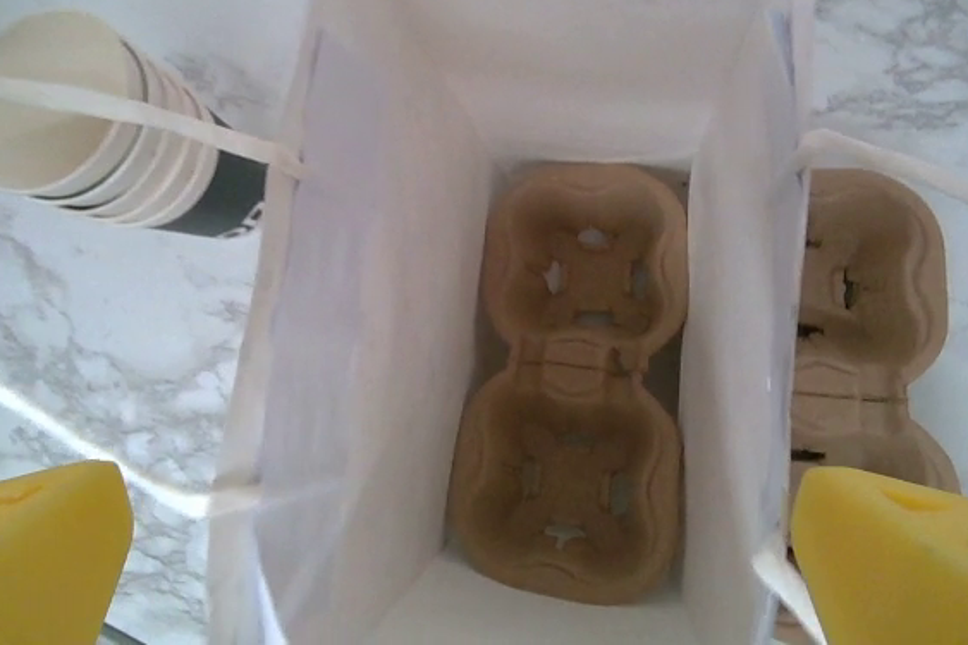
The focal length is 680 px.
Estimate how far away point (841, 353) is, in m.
0.32
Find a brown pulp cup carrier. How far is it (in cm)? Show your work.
Location: (569, 451)
Opposite edges: (561, 598), (578, 165)
Size in the image = sqrt((578 - 561)^2 + (598 - 165)^2) = 433 px
Real size ≈ 20.7 cm
Distance = focal length * real size / size in the image = 680 * 20.7 / 433 = 32.5 cm
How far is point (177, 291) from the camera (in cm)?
46.1
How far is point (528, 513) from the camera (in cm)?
34.8
